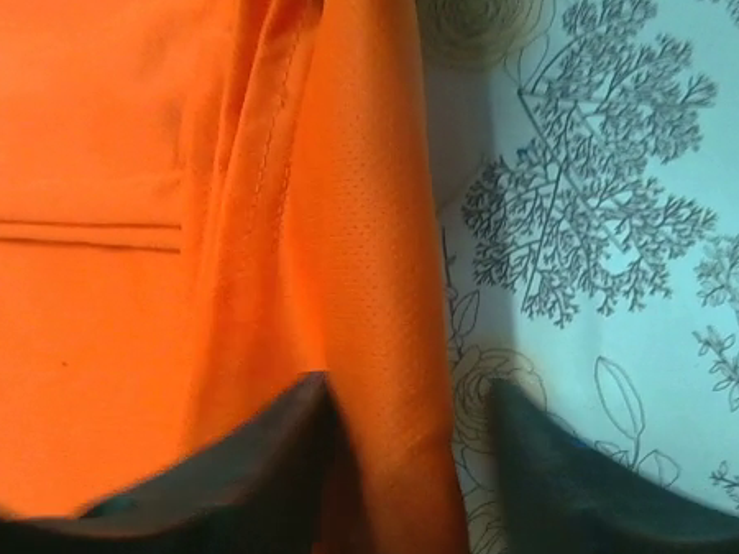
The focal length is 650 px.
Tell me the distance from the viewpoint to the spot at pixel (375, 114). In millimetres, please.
131 millimetres
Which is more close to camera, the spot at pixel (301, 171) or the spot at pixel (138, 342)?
the spot at pixel (301, 171)
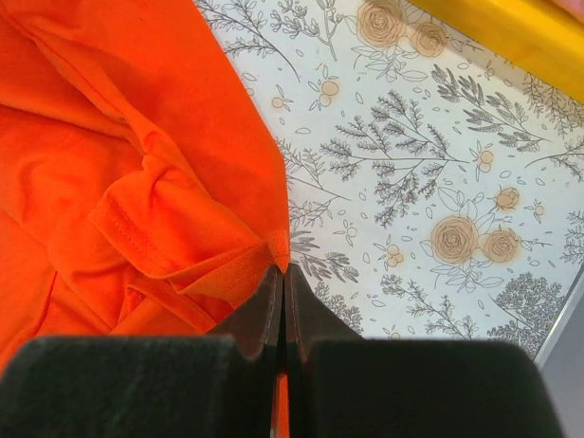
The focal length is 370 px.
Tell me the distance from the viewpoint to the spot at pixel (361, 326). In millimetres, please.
302 millimetres
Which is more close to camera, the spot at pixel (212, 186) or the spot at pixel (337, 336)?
the spot at pixel (337, 336)
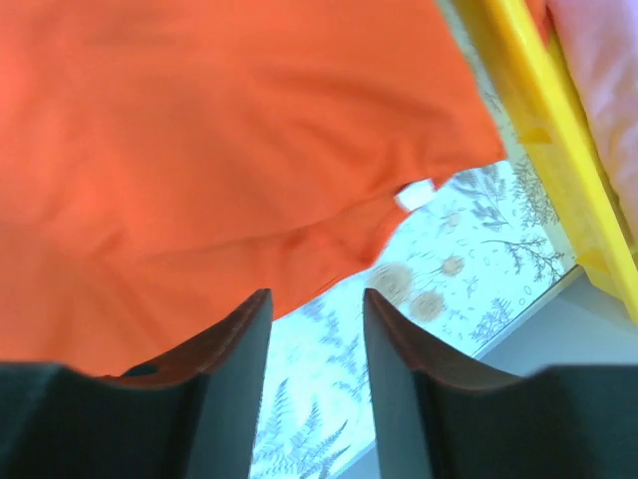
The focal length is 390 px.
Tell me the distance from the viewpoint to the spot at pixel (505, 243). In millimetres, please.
324 millimetres
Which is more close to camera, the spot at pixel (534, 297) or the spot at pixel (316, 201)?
the spot at pixel (316, 201)
